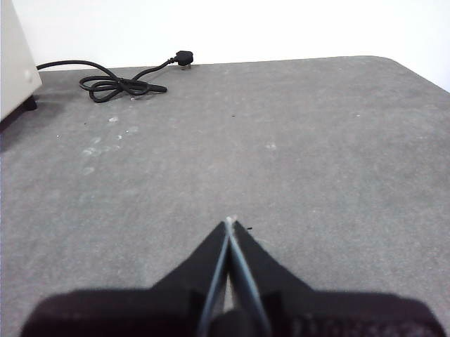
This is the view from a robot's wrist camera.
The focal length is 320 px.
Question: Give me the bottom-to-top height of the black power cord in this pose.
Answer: About 2.9 centimetres.

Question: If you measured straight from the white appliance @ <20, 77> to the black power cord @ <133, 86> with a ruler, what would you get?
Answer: About 17.0 centimetres.

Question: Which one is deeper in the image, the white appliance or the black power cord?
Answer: The black power cord.

